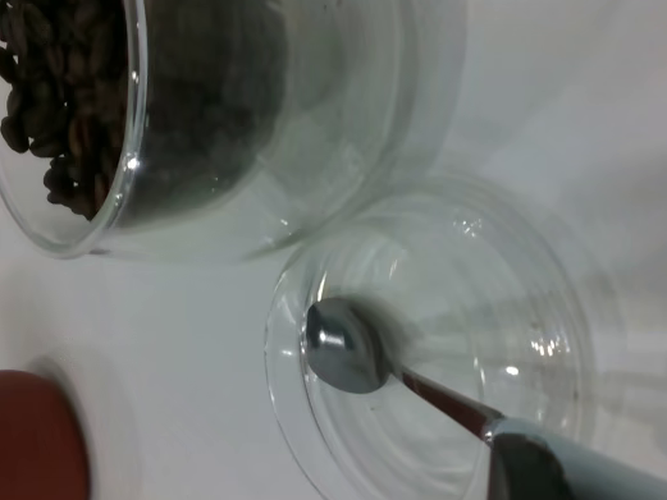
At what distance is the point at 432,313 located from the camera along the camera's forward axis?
19.5 cm

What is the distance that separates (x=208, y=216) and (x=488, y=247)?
11.6cm

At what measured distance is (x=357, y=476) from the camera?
8.72 inches

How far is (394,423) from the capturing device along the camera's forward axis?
20.8 centimetres

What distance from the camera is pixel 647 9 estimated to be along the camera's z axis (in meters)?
0.148

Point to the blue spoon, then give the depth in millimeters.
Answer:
(346, 347), 211 millimeters

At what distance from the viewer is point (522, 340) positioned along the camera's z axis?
176 millimetres

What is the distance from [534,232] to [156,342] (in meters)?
0.176

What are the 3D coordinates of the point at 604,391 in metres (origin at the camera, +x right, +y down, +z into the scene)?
(0.056, 0.029, 0.162)

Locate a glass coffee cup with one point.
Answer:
(167,104)

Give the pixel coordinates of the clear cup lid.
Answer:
(435, 347)

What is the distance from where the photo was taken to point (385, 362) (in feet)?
0.680

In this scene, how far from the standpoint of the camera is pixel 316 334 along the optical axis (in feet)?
0.711

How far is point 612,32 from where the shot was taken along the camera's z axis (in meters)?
0.153

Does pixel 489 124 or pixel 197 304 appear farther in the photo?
pixel 197 304

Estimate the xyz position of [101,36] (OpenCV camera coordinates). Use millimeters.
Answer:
(-48, -44, 163)

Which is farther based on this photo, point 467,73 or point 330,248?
point 330,248

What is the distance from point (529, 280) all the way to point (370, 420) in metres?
0.067

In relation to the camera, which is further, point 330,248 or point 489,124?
point 330,248

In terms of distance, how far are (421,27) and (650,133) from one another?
0.062 m
